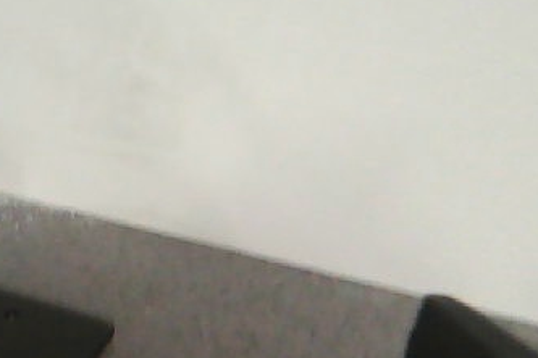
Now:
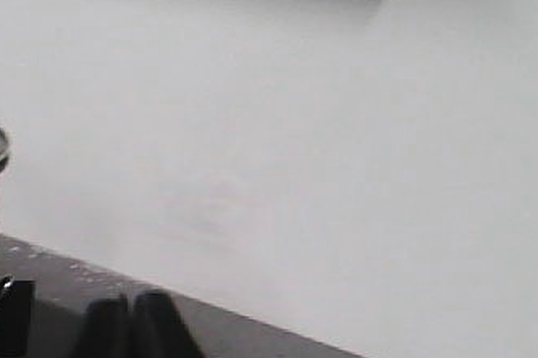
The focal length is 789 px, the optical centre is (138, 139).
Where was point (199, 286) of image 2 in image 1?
[126, 204]
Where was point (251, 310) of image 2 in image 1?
[190, 225]
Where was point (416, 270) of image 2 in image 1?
[382, 160]
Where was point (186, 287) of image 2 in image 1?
[111, 207]
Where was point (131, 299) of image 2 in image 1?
[44, 234]
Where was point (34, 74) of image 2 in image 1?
out of view
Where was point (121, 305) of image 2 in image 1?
on the gripper
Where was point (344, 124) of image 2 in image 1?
out of view
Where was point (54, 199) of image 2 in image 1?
out of view
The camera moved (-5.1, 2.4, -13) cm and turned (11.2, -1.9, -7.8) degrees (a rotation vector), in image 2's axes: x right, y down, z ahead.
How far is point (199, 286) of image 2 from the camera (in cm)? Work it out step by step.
In image 1: (126, 204)
Lens distortion: small
Without the rotation = (126, 204) rotated by (-11.2, 1.9, 7.8) degrees = (132, 363)
Disparity in y = 363 - 286 = 77 px
Pixels from centre = 363 - 139 = 224 px
Depth = (focal length * move down - pixels from centre * move ahead) / disparity = (789 * 2.4 - 224 * (-13)) / 77 = (1893.6 - (-2912)) / 77 = 4805.6 / 77 = 62.4 cm
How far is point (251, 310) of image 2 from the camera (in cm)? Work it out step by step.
In image 1: (190, 225)
Lens distortion: small
Without the rotation = (190, 225) rotated by (-11.2, 1.9, 7.8) degrees = (196, 395)
Disparity in y = 395 - 310 = 85 px
Pixels from centre = 395 - 139 = 256 px
Depth = (focal length * move down - pixels from centre * move ahead) / disparity = (789 * 2.4 - 256 * (-13)) / 85 = (1893.6 - (-3328)) / 85 = 5221.6 / 85 = 61.4 cm
